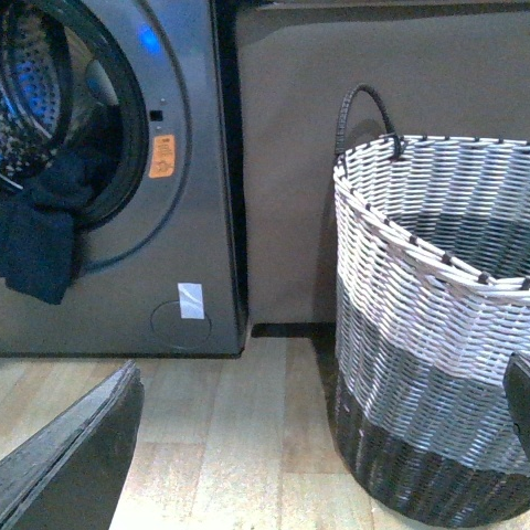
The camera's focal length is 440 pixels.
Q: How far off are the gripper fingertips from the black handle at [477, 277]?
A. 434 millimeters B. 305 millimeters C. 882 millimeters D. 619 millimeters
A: B
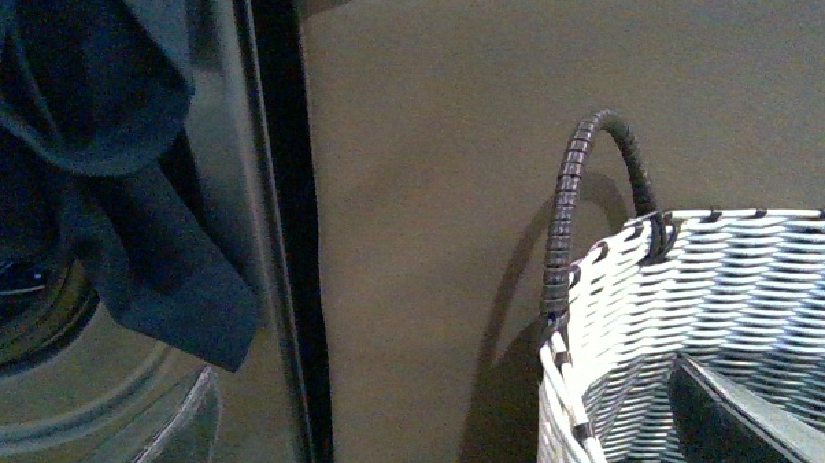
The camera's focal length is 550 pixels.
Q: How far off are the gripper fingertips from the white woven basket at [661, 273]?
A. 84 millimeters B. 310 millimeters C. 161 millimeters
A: B
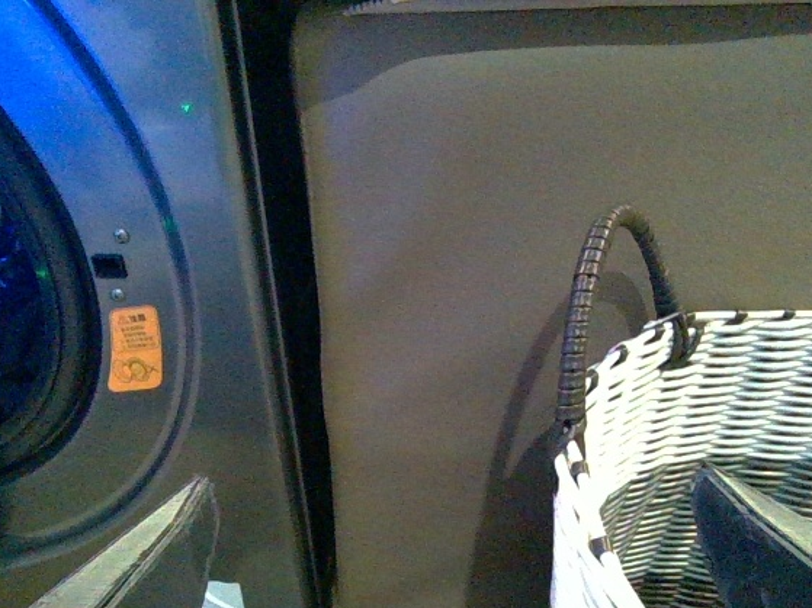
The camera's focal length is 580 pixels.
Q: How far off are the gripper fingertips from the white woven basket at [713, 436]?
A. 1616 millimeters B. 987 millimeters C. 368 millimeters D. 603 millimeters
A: C
